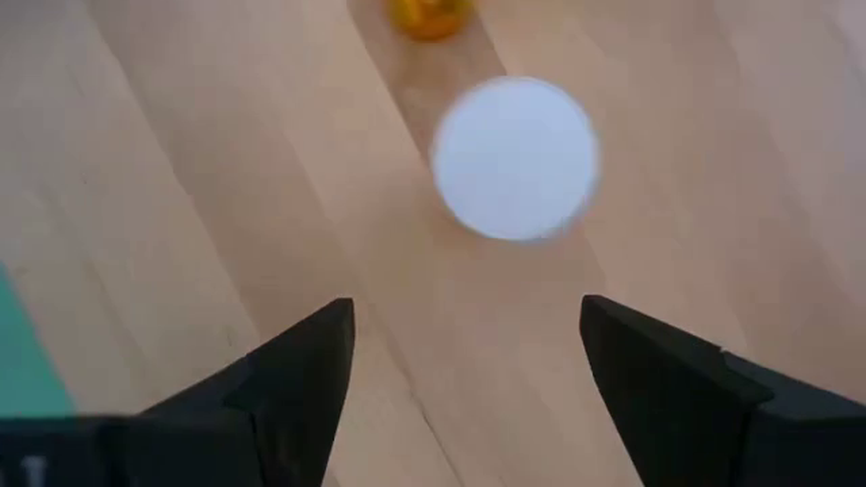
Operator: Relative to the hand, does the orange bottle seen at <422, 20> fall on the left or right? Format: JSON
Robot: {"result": "left"}
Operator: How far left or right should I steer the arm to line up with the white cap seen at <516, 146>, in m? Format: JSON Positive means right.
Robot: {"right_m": 0.014}
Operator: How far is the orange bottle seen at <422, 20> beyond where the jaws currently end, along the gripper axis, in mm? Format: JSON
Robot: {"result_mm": 101}
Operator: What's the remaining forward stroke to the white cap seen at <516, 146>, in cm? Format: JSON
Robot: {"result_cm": 3.4}
